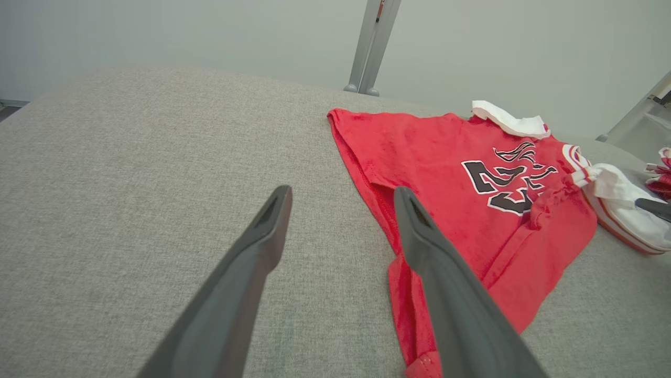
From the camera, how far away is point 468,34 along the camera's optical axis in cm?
65.1

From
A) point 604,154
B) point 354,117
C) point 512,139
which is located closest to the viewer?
point 354,117

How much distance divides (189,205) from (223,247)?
0.048 m

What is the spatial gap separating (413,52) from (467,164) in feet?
1.627

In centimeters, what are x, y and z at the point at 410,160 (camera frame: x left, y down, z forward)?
(-7.6, -2.0, 25.8)

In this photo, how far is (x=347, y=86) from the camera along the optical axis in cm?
73.0

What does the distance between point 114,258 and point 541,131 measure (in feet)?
1.744

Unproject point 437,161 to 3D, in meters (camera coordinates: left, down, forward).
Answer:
(-0.119, -0.022, 0.296)

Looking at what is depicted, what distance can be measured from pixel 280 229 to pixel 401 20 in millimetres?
695

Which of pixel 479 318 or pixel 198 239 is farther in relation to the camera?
pixel 198 239

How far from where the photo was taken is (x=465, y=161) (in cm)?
30.3

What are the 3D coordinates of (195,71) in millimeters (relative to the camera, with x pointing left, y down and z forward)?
(205, -161, 373)

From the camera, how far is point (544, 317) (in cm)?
19.8

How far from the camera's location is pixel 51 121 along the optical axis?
248 mm

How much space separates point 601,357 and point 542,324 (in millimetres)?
54

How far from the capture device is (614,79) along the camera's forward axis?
761mm

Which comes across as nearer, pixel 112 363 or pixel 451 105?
pixel 112 363

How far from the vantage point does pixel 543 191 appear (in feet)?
0.888

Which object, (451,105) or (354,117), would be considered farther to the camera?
(451,105)

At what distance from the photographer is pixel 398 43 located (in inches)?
25.85

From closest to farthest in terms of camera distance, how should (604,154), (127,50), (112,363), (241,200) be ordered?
1. (112,363)
2. (241,200)
3. (604,154)
4. (127,50)

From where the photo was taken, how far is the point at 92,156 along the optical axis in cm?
22.0

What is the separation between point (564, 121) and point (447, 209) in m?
0.959
